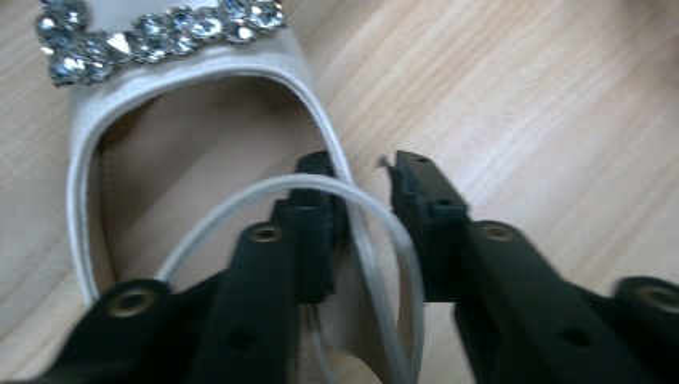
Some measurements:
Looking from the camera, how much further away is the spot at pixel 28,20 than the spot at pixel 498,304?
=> 5.8 cm
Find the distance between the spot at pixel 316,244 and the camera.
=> 8.0 cm
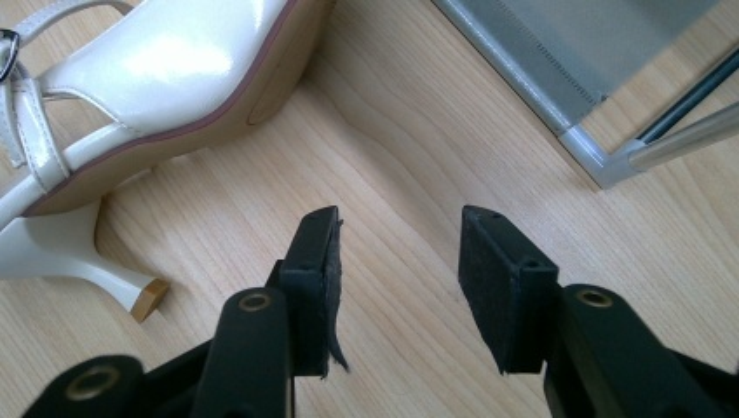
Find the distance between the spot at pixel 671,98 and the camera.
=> 20.0 cm
